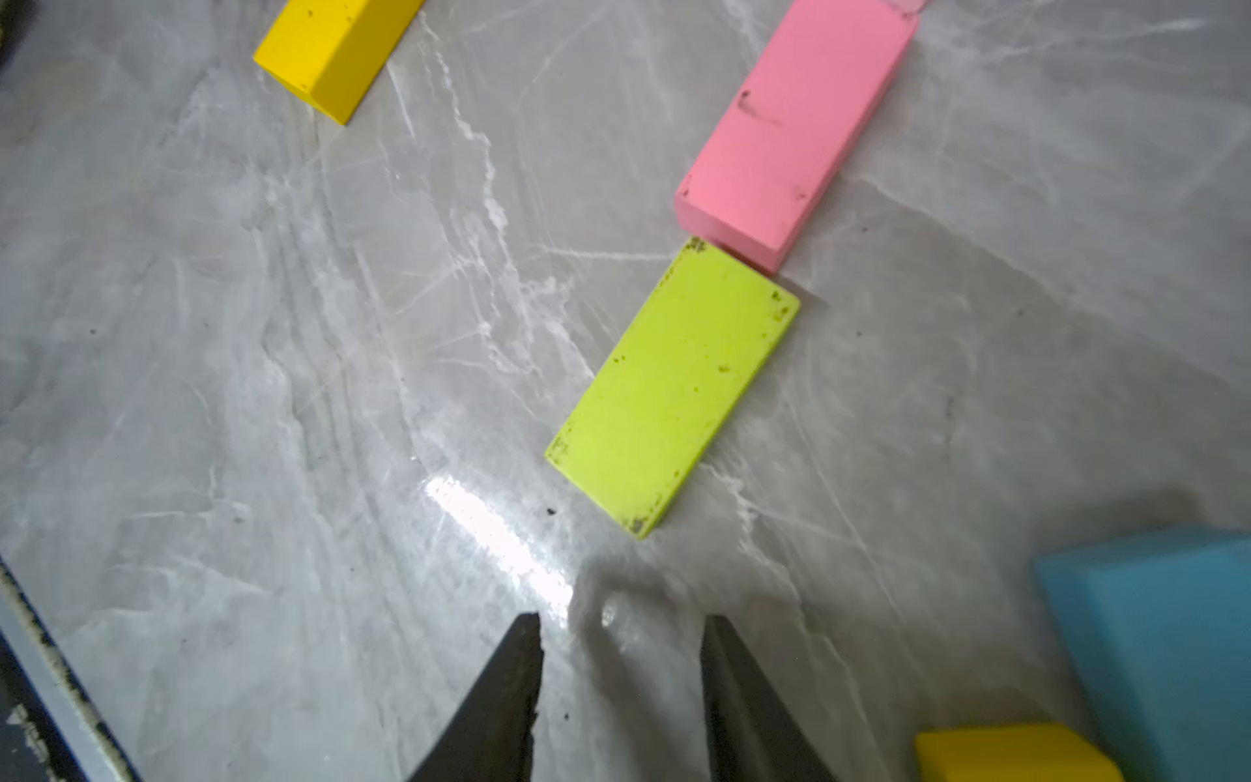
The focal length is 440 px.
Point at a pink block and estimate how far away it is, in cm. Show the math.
Location: (797, 130)
Edges: (746, 79), (853, 144)
Span in pixels = sqrt((853 - 746)**2 + (144 - 79)**2) = 125 px
Real span ~ 2.9 cm
Depth = focal length * real span / span in pixels = 440 * 2.9 / 125 = 10.2 cm
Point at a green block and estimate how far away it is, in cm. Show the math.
Location: (674, 387)
Edges: (593, 500), (750, 267)
Span in pixels = sqrt((750 - 593)**2 + (500 - 267)**2) = 281 px
Real span ~ 6.1 cm
Depth = focal length * real span / span in pixels = 440 * 6.1 / 281 = 9.6 cm
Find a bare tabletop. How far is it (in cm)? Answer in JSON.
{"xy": [305, 351], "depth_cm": 14.1}
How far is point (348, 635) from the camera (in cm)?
12.4
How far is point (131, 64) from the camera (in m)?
0.180
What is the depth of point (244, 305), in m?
0.149
